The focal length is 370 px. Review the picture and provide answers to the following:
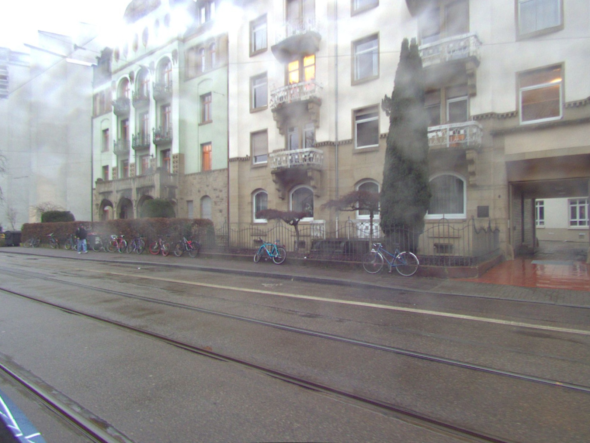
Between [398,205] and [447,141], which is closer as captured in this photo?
[398,205]

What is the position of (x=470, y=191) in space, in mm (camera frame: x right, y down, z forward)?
(7279, -1202, 15264)

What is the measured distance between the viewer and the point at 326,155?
19565 millimetres

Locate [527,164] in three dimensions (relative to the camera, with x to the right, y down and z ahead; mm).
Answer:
(9403, -2221, 14902)

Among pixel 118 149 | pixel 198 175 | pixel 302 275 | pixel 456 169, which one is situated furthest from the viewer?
pixel 118 149

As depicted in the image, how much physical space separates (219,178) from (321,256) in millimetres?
12973

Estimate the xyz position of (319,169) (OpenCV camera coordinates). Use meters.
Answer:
(1.31, -2.68, 19.60)

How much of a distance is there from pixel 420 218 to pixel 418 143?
89.9 inches

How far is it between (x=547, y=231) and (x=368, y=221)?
27.6m

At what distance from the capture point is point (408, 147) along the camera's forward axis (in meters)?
11.6

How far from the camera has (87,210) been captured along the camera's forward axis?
41.6 m

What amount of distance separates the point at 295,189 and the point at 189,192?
9923 millimetres

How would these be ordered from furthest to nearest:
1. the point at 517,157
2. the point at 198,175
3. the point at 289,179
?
1. the point at 198,175
2. the point at 289,179
3. the point at 517,157

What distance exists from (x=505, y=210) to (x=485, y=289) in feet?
23.1

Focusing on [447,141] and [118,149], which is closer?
[447,141]

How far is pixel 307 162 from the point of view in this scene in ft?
62.7

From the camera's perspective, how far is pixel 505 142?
1460 cm

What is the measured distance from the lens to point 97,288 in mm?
9278

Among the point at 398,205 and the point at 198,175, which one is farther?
the point at 198,175

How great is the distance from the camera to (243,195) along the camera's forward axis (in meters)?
23.8

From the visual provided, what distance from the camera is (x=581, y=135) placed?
13158 millimetres

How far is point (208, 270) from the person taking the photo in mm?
13194

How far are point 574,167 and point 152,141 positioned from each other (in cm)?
2703
